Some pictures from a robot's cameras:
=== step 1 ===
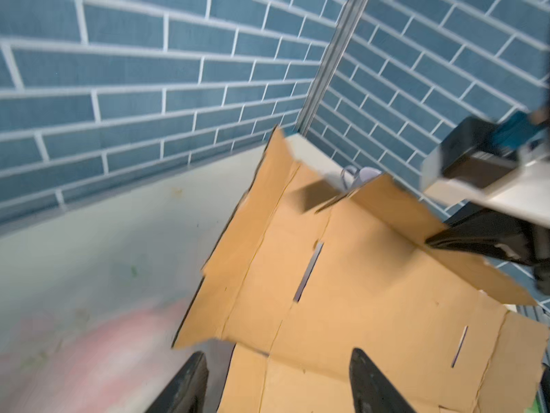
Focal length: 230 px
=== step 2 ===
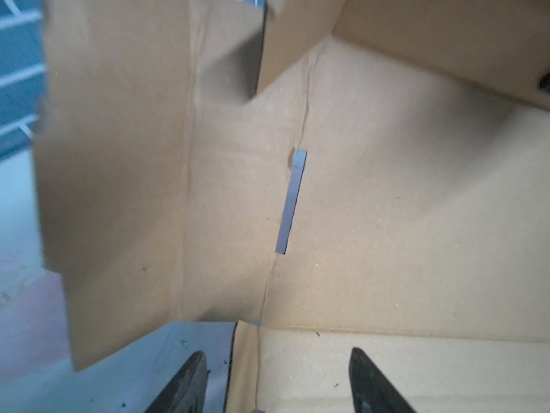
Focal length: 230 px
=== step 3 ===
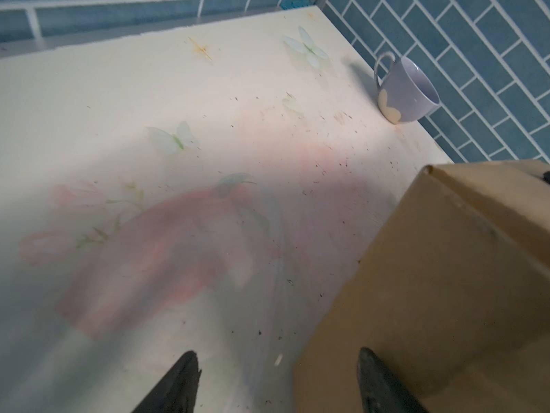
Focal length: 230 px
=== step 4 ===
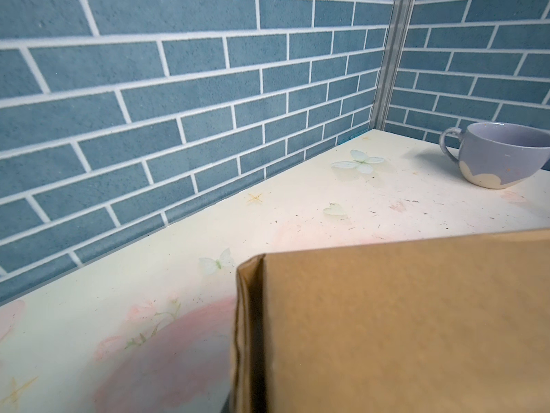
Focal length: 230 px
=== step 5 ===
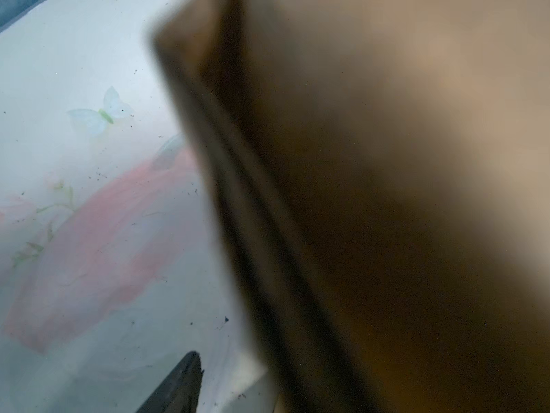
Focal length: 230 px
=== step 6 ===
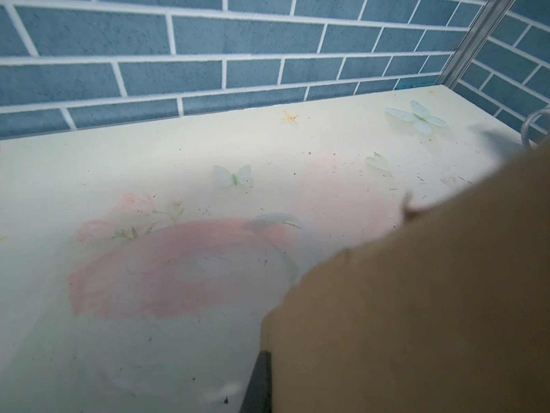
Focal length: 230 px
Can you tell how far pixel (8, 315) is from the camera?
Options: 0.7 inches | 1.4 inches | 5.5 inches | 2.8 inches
5.5 inches
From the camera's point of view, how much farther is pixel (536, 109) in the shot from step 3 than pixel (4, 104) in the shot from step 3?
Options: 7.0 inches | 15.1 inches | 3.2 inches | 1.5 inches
15.1 inches
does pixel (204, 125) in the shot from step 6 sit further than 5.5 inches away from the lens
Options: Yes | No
Yes
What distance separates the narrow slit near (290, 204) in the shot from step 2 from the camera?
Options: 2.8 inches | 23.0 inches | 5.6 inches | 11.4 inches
5.6 inches
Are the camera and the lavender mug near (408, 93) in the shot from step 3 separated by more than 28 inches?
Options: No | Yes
No
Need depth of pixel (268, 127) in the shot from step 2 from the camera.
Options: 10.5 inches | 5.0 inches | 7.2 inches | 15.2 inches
5.0 inches
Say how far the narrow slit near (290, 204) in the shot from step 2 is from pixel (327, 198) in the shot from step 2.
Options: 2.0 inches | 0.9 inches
0.9 inches
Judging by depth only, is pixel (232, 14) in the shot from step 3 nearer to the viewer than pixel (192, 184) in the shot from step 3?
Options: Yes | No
No
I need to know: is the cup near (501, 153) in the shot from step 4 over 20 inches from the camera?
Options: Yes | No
No
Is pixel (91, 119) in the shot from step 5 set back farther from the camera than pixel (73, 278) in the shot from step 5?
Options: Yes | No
Yes
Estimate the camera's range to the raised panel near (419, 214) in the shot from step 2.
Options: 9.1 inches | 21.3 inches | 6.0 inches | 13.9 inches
6.0 inches
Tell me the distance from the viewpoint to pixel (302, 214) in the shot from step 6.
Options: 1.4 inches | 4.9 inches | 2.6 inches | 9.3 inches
9.3 inches
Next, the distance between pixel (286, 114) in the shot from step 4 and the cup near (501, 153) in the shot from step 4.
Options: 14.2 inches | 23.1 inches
14.2 inches
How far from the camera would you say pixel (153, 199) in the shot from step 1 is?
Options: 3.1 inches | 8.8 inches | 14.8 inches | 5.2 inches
14.8 inches
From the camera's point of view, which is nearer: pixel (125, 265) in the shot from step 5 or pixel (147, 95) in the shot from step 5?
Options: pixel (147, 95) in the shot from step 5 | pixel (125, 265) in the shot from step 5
pixel (125, 265) in the shot from step 5
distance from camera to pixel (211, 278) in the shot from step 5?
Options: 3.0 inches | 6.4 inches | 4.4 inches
6.4 inches
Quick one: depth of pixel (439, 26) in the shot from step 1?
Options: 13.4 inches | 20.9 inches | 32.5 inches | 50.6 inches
20.9 inches
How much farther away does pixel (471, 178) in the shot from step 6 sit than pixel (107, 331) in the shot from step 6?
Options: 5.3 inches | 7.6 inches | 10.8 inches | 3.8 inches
7.6 inches
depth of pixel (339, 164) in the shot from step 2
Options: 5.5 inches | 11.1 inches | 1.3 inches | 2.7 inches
5.5 inches
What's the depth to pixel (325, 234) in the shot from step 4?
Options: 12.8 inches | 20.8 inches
12.8 inches
